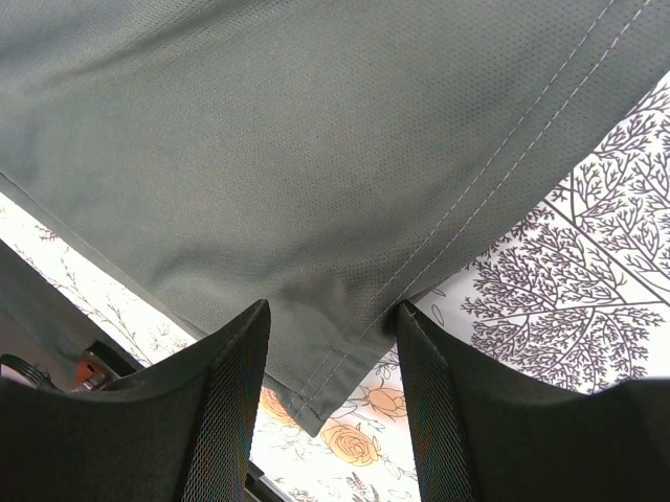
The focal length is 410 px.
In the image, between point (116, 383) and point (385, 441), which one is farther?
point (385, 441)

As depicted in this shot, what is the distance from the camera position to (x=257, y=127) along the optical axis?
14.5 cm

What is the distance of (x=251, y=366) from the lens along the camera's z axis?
11.4cm

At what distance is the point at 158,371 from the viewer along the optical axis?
3.26 inches

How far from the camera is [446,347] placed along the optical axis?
97 mm

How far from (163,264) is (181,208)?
0.109 feet

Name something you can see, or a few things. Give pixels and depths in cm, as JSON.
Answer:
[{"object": "shirt", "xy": [314, 135], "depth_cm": 13.8}]

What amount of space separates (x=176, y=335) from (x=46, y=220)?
9.1cm

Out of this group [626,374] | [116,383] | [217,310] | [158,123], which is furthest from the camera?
[217,310]

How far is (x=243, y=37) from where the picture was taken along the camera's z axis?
0.134 meters

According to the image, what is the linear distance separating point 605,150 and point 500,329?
2.61 inches

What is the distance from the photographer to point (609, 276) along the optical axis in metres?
0.123

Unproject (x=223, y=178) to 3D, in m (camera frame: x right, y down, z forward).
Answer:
(-0.043, -0.030, 0.160)

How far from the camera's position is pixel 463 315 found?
148 millimetres

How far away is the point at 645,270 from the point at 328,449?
0.527 feet

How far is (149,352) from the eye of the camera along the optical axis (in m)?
0.233

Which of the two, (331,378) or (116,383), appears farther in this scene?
(331,378)

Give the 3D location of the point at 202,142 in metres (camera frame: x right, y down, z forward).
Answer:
(-0.051, -0.043, 0.157)
